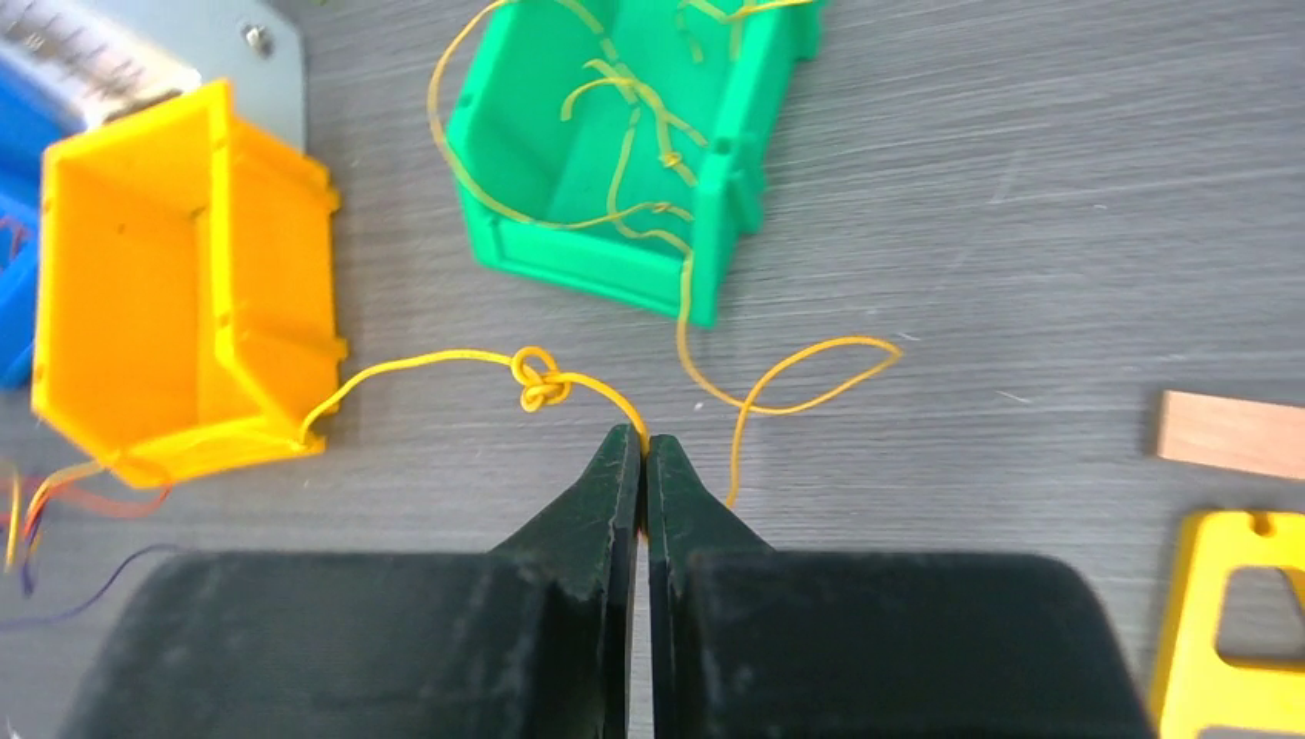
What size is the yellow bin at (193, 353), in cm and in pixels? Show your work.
Physical span ≈ 18.9 cm
Opposite edges: (175, 99), (194, 476)
Span in pixels = √((194 − 175)² + (476 − 99)²) = 377 px
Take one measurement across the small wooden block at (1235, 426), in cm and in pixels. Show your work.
Physical span ≈ 2.5 cm
Opposite edges: (1230, 469), (1239, 398)
Span in pixels = √((1239 − 1230)² + (469 − 398)²) = 72 px
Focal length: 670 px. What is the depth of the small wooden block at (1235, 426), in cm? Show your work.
Depth = focal length × physical span ÷ span in pixels = 670 × 2.5 ÷ 72 = 23.3 cm
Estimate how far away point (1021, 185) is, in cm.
28.1
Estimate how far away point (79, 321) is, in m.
0.332
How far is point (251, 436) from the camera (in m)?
0.323
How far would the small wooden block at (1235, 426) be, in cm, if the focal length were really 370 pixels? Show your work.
Depth = focal length × physical span ÷ span in pixels = 370 × 2.5 ÷ 72 = 12.8 cm
